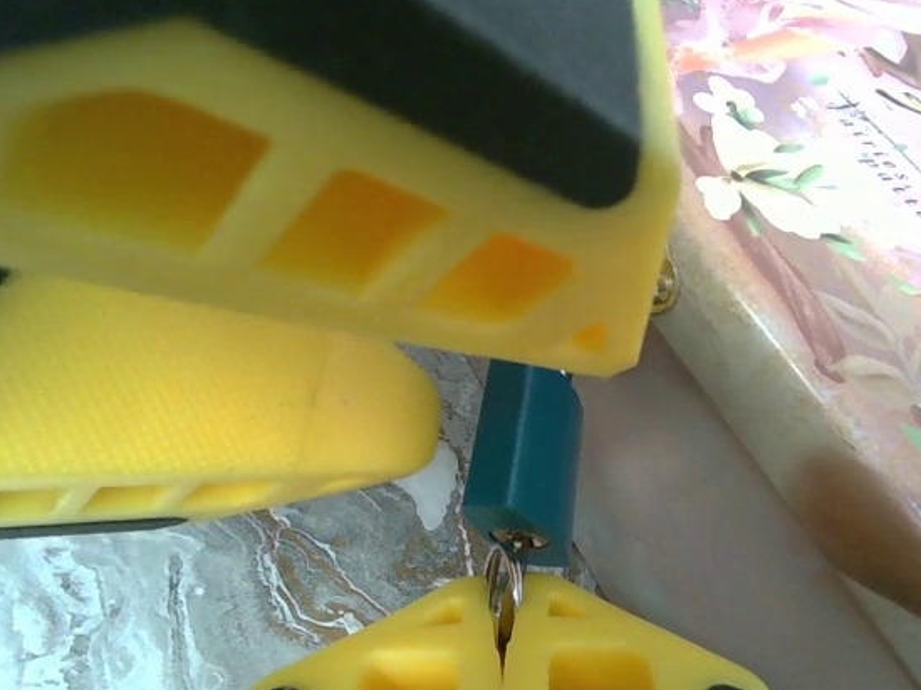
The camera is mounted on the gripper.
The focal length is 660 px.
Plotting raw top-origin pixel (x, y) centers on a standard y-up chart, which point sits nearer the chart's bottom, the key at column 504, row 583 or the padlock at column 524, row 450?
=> The padlock.
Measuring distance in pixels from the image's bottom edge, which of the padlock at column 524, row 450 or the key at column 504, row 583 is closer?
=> The key.
